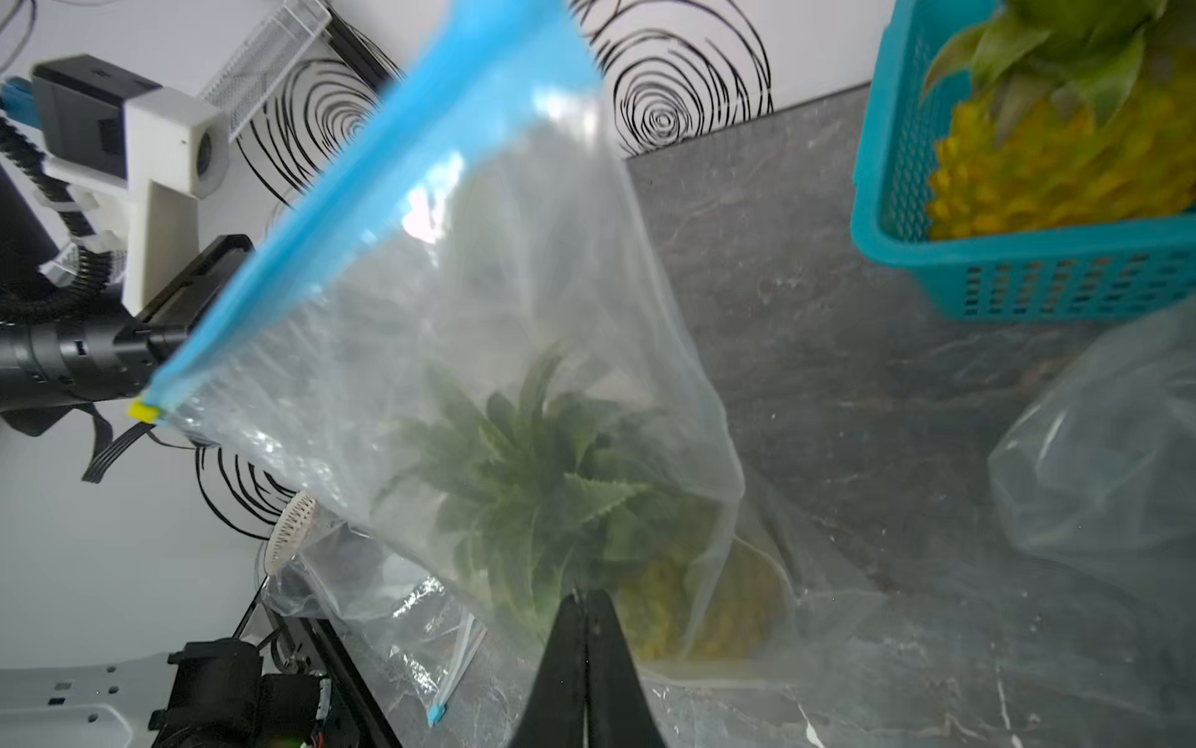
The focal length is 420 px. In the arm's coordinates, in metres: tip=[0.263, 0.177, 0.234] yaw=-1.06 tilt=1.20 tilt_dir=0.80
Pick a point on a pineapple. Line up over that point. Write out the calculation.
Pineapple: at (1069, 146)
Going straight down, the gripper lands at: (820, 672)
Gap right in the picture ≈ 0.176 m
Gap up in the picture ≈ 0.165 m
Picture right, in the arm's axes = (cos(yaw), sin(yaw)) = (cos(-1.06), sin(-1.06)) = (0.489, -0.872)
Picture up, in the arm's axes = (-sin(yaw), cos(yaw)) = (0.872, 0.489)
Move = gap right × picture right + gap up × picture up = 0.176 × (0.489, -0.872) + 0.165 × (0.872, 0.489) = (0.230, -0.073) m
New position = tip + move = (0.263, 0.177) + (0.230, -0.073) = (0.493, 0.104) m
Length of the move = √(0.230² + (-0.073)²) = 0.241 m
Lined up before moving (within 0.02 m)? 0.241 ≥ 0.02, so no
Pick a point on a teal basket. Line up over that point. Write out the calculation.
Teal basket: at (1011, 278)
Going straight down, the gripper lands at: (820, 672)
Gap right in the picture ≈ 0.154 m
Gap up in the picture ≈ 0.154 m
Picture right, in the arm's axes = (cos(yaw), sin(yaw)) = (cos(-1.06), sin(-1.06)) = (0.489, -0.872)
Picture up, in the arm's axes = (-sin(yaw), cos(yaw)) = (0.872, 0.489)
Move = gap right × picture right + gap up × picture up = 0.154 × (0.489, -0.872) + 0.154 × (0.872, 0.489) = (0.210, -0.059) m
New position = tip + move = (0.263, 0.177) + (0.210, -0.059) = (0.473, 0.118) m
Length of the move = √(0.210² + (-0.059)²) = 0.218 m
Lined up before moving (within 0.02 m)? 0.218 ≥ 0.02, so no
